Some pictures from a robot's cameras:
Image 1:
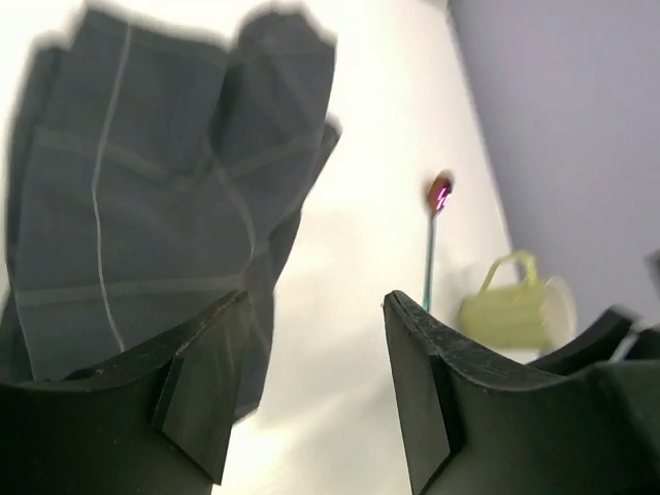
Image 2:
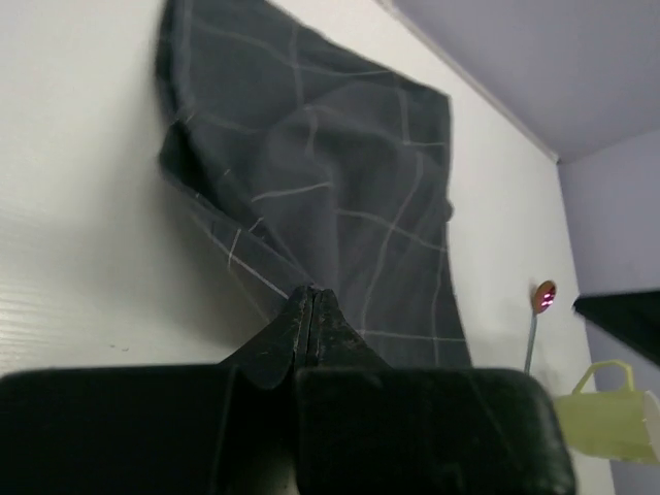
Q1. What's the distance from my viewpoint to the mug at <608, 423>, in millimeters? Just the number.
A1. 477

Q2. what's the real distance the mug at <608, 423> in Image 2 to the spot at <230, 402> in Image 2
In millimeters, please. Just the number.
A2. 585

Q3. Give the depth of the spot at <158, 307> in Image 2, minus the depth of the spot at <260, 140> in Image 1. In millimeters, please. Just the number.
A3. -115

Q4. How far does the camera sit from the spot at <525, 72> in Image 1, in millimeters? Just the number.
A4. 647

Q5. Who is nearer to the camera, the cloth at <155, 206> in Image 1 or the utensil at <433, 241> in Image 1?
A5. cloth

